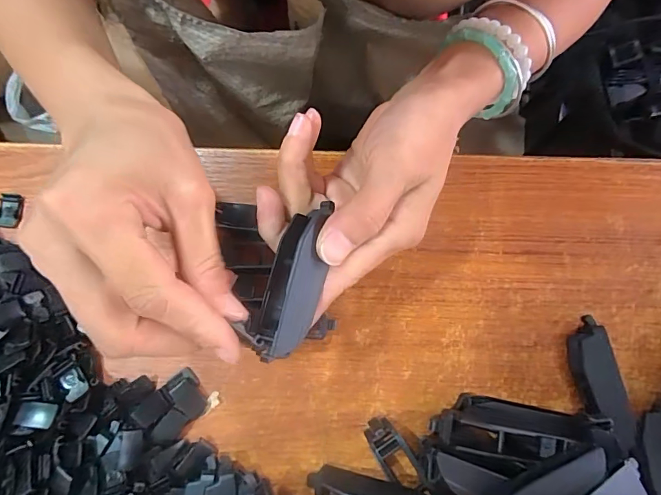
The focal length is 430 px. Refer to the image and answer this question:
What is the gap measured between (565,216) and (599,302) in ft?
0.185

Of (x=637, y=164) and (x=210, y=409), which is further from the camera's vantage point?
(x=637, y=164)

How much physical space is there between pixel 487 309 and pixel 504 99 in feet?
0.416

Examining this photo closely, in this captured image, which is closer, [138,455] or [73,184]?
[73,184]

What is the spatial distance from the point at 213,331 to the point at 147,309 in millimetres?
25

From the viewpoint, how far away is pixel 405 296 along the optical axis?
0.857 ft

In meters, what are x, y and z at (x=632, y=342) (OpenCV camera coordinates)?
(0.183, 0.058, 0.259)

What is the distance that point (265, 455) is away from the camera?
24.2 centimetres

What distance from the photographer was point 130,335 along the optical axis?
15.0cm

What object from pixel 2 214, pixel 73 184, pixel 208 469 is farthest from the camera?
pixel 2 214

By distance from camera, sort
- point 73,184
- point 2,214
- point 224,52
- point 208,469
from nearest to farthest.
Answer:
1. point 73,184
2. point 208,469
3. point 2,214
4. point 224,52

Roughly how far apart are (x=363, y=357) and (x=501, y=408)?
0.080 meters

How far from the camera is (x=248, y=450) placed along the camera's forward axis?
24.2cm

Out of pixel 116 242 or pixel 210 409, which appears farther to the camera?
pixel 210 409

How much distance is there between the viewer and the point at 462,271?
0.265 meters

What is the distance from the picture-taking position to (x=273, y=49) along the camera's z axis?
347 millimetres

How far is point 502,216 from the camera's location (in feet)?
0.885

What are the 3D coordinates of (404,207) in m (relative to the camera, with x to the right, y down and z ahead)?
(0.033, -0.018, 0.191)

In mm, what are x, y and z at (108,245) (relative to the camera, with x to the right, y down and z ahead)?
(-72, -1, 139)

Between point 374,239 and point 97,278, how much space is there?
11.0 centimetres

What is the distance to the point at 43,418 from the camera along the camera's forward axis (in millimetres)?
239

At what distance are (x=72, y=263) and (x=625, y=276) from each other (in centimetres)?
29.4

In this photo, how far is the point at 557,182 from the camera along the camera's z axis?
0.278m
